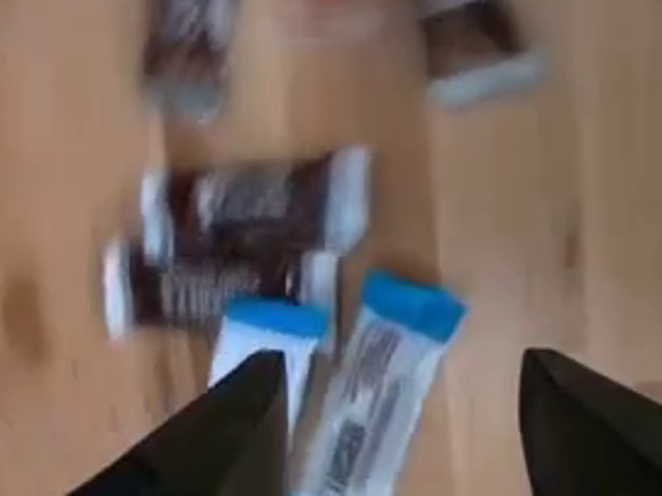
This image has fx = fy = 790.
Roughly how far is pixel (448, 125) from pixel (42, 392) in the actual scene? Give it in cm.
18
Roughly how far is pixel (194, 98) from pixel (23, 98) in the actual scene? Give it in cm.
7
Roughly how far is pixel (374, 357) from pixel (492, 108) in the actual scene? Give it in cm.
8
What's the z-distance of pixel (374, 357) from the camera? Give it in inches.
9
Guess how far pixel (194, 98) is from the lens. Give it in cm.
26
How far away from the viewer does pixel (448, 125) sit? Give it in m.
0.24
